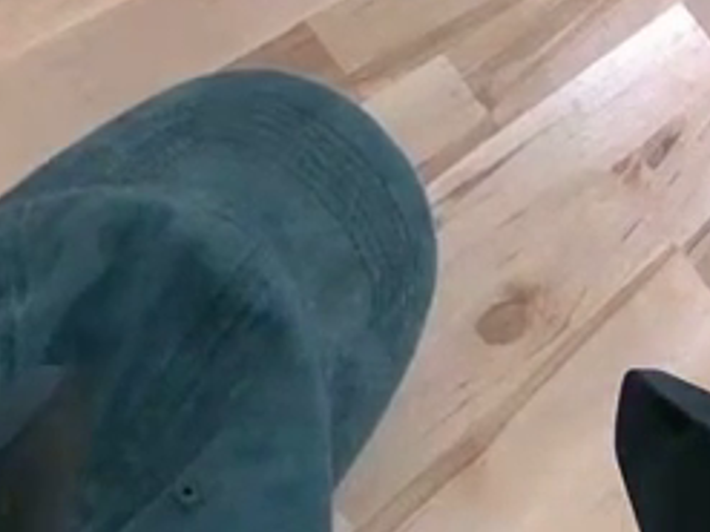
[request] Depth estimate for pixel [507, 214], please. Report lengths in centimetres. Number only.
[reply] 42.4
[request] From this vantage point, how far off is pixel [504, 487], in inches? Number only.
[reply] 15.3
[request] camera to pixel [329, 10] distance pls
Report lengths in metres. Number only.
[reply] 0.413
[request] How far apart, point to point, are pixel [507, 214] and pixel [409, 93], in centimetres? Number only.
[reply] 6.9
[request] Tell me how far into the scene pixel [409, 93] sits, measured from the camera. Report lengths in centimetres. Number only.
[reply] 41.9
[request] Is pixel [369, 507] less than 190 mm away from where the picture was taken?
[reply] no
